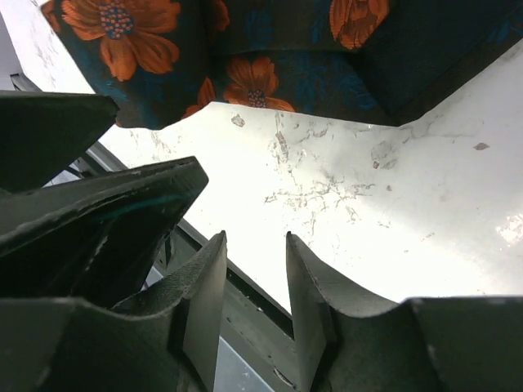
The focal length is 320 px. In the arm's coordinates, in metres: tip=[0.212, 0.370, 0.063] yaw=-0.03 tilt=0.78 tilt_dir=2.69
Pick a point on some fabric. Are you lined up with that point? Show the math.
Fabric: pixel (373, 61)
Going straight down, the gripper lands at: (318, 195)
Offset right in the image: about 0.024 m
Offset up in the image: about 0.077 m
Image right, in the arm's axes = (cos(yaw), sin(yaw)) = (cos(-0.03), sin(-0.03)) = (1.000, -0.030)
Image up, in the arm's axes = (-sin(yaw), cos(yaw)) = (0.030, 1.000)
Move = offset right * image right + offset up * image up = 0.024 * (1.000, -0.030) + 0.077 * (0.030, 1.000) = (0.026, 0.076) m
Target = tip + move = (0.212, 0.370) + (0.026, 0.076) = (0.238, 0.446) m
Distance to move = sqrt(0.026^2 + 0.076^2) = 0.080 m
Lined up (within 0.02 m)? 0.080 >= 0.02, so no
